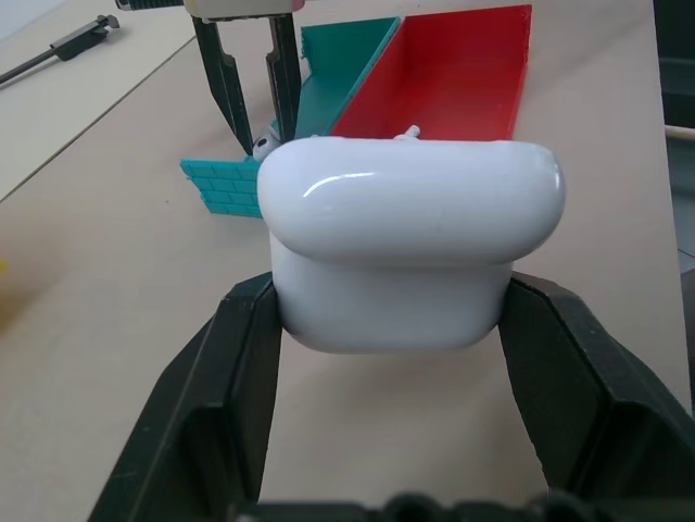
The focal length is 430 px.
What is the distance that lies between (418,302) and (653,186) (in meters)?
0.139

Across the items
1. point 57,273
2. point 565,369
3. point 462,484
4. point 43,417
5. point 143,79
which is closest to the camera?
point 565,369

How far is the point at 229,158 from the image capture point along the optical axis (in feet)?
0.847

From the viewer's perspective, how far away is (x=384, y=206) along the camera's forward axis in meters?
0.069

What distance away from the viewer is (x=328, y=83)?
0.291 m

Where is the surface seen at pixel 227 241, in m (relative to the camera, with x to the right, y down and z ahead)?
(-0.057, -0.012, 0.207)

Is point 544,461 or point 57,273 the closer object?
point 544,461

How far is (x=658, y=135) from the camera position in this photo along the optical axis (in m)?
0.185

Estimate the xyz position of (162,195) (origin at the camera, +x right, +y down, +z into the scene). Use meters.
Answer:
(-0.107, -0.041, 0.249)

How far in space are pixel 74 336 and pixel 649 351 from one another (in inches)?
8.65

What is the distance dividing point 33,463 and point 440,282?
0.161m

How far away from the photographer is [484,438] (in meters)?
0.109

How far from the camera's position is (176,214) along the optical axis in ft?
0.764

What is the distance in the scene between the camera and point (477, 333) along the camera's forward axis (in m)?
0.091

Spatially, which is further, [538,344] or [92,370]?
[92,370]

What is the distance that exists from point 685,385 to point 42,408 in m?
0.218

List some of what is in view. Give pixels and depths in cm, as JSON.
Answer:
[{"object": "case", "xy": [407, 245], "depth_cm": 7.1}]

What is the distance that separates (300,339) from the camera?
9.5cm
